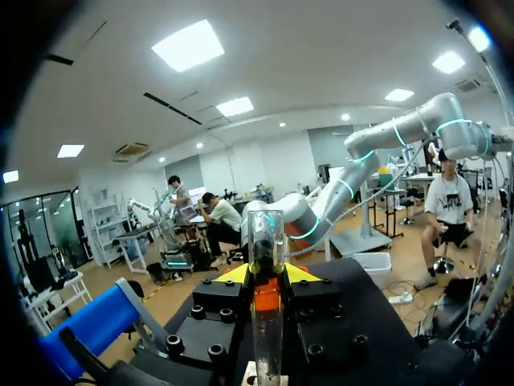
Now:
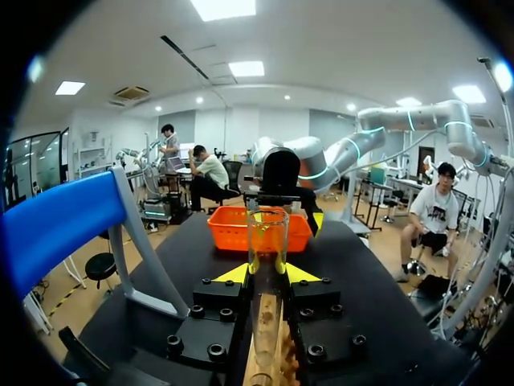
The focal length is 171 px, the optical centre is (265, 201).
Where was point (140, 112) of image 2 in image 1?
[145, 165]
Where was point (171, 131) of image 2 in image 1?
[178, 182]
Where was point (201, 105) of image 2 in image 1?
[202, 150]
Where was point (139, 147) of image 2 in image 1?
[150, 201]
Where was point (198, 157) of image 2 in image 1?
[209, 204]
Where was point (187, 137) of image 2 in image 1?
[196, 182]
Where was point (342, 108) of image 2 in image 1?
[338, 121]
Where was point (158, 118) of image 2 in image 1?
[164, 168]
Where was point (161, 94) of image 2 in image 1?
[160, 146]
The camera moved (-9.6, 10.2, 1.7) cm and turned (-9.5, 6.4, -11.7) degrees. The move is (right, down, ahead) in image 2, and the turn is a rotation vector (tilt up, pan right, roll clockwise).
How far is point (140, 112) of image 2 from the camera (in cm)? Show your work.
Match in image 1: (145, 165)
Lens distortion: too large to triangulate
Estimated depth ≈ 368.1 cm
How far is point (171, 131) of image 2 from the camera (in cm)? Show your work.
Match in image 1: (178, 182)
Lens distortion: too large to triangulate
Estimated depth ≈ 257.4 cm
